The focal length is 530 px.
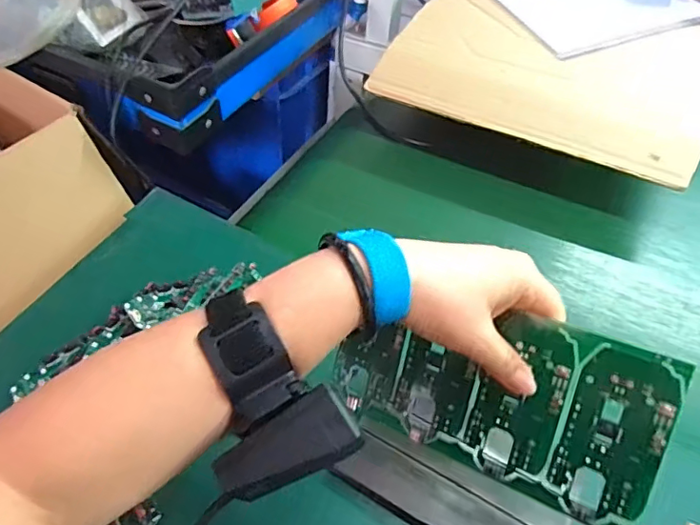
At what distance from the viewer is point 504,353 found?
31.4cm

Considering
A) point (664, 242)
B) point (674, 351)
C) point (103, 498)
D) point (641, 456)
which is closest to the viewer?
point (103, 498)

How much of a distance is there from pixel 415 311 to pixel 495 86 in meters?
0.409

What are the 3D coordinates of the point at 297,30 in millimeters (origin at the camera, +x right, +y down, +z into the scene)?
(-76, -329, 722)

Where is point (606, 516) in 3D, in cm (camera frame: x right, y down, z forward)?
(13.7, 13.8, 32.4)

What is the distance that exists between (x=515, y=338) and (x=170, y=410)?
20.2cm

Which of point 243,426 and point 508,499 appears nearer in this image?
point 243,426

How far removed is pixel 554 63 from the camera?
61.5 cm

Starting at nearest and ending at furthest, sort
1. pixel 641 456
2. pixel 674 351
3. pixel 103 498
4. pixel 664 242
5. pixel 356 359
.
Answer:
pixel 103 498 < pixel 641 456 < pixel 356 359 < pixel 674 351 < pixel 664 242

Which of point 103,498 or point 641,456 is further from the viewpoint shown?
point 641,456

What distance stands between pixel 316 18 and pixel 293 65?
7.3 centimetres

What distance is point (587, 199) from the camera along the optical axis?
63.7cm

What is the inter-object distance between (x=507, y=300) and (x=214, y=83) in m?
0.443

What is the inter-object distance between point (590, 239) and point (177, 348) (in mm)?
478

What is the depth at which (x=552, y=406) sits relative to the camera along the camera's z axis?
1.083 feet

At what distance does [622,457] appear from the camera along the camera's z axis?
0.318 m

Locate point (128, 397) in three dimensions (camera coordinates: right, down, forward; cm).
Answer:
(-10.4, 6.2, 23.7)

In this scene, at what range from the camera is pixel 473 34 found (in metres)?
0.642

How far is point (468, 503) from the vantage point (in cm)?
39.6

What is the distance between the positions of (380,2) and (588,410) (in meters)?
0.635

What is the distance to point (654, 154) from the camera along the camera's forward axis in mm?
555

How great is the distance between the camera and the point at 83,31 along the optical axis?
2.161 feet

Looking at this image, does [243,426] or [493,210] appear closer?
[243,426]
